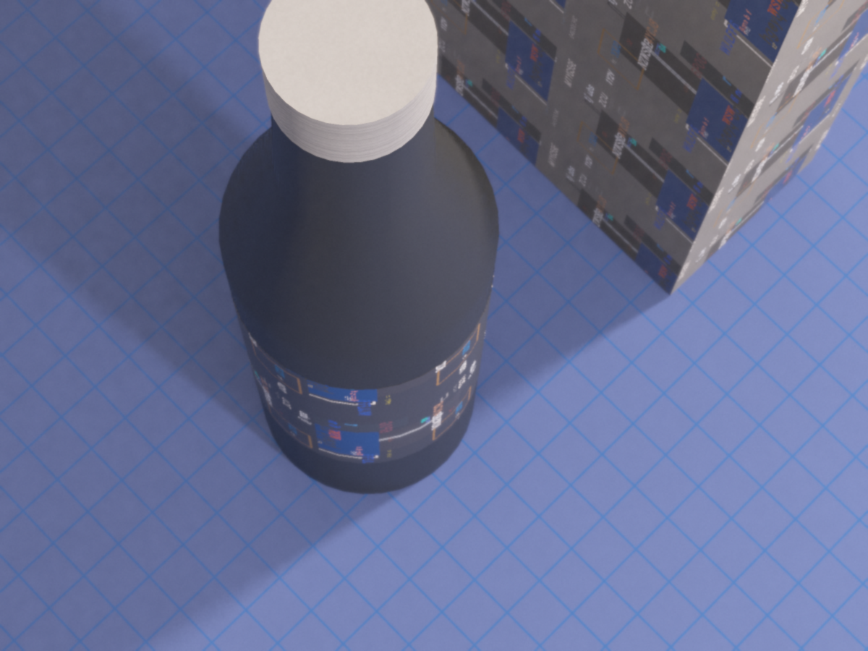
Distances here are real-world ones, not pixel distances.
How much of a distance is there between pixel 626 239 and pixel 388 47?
0.769ft

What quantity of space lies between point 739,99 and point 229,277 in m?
0.118

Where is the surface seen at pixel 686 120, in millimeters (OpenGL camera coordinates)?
(59, 48, -457)

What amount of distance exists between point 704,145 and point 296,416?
0.118 metres

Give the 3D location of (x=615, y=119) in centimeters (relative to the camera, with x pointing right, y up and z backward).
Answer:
(4.6, 5.2, -49.1)

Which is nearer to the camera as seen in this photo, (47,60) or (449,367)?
(449,367)

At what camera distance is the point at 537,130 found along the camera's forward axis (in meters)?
0.542

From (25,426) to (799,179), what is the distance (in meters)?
0.233

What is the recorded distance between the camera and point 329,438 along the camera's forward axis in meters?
0.479

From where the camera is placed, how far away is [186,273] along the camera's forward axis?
55.6 centimetres

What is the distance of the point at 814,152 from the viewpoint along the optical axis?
22.01 inches

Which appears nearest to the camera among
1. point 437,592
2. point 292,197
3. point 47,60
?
point 292,197

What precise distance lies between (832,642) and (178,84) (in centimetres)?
24.6

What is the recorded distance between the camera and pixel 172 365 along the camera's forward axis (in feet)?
1.799

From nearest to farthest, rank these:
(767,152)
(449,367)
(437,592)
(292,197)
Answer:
(292,197), (449,367), (767,152), (437,592)

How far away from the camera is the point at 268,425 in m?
0.540

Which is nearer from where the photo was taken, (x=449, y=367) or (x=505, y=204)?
(x=449, y=367)

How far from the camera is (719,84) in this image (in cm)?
42.9

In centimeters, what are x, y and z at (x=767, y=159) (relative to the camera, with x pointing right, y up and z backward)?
(8.6, 4.3, -49.9)

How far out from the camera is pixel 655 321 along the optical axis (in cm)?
55.4

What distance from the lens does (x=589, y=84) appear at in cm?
48.9

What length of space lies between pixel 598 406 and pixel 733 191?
8.2cm

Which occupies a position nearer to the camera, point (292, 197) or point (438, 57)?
point (292, 197)
